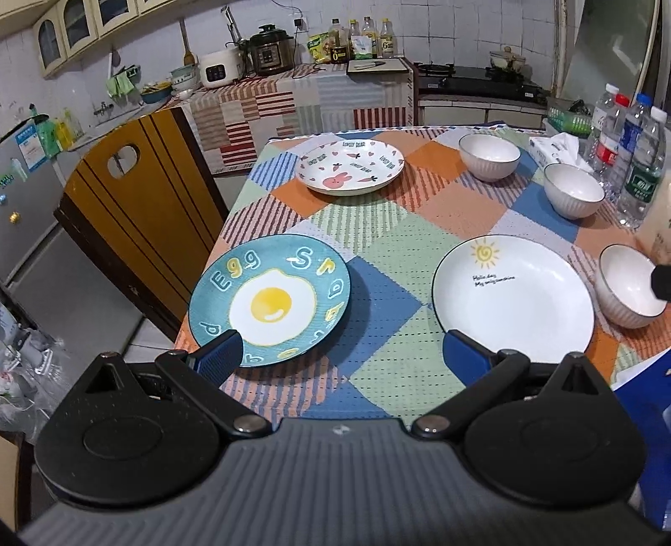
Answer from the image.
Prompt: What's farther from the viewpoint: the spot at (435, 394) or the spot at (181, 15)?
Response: spot at (181, 15)

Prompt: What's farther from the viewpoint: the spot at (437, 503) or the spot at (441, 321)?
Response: spot at (441, 321)

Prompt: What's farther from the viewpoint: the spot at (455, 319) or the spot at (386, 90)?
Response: spot at (386, 90)

